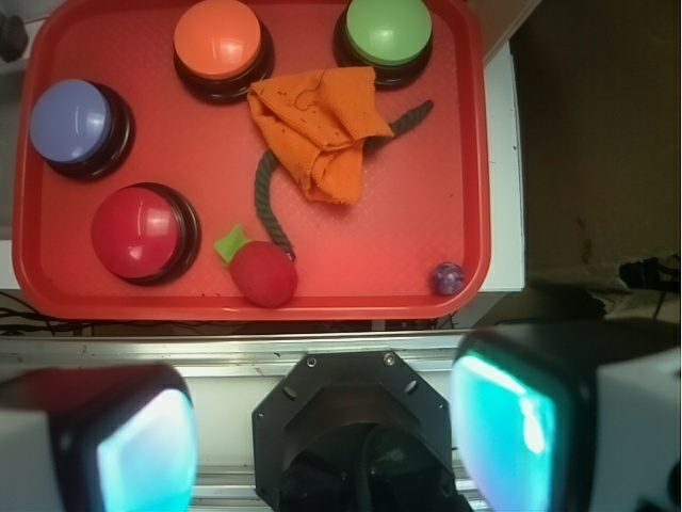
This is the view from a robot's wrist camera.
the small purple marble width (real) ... 0.027 m.
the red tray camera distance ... 0.302 m.
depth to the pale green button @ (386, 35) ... 0.269 m.
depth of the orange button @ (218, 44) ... 0.274 m.
